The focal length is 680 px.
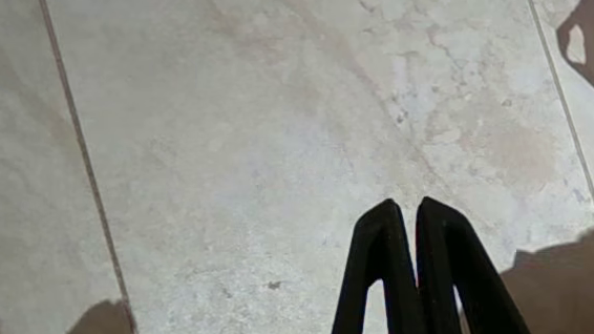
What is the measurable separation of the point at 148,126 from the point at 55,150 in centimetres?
4.8

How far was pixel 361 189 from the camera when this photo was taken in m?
0.395

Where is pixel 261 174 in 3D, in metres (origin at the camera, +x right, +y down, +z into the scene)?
(-0.020, 0.005, 0.380)

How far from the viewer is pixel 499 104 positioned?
435 millimetres

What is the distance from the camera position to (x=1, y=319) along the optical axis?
0.323 metres

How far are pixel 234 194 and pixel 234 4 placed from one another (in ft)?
0.360

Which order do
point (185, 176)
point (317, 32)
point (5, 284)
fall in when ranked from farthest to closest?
point (317, 32) > point (185, 176) > point (5, 284)

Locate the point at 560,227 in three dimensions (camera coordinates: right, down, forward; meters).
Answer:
(0.166, 0.038, 0.423)

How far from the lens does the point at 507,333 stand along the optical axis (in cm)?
9.1

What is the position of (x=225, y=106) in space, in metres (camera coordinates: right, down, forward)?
(-0.040, -0.032, 0.385)

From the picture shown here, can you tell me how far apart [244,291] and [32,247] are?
10.5 cm

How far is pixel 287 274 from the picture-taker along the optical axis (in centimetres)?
36.8

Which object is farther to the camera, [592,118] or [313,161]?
[592,118]

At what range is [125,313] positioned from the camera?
0.340 metres

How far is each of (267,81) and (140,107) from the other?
0.072 m

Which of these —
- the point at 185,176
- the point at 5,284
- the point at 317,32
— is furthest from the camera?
the point at 317,32

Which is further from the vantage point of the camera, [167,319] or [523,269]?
[523,269]

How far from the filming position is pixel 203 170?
37.1cm

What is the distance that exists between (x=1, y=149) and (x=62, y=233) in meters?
0.049

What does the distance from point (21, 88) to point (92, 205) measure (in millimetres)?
67

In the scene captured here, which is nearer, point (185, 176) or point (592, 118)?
point (185, 176)

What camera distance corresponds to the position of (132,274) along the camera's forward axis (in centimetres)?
34.6

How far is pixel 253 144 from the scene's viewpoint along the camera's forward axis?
0.383 metres
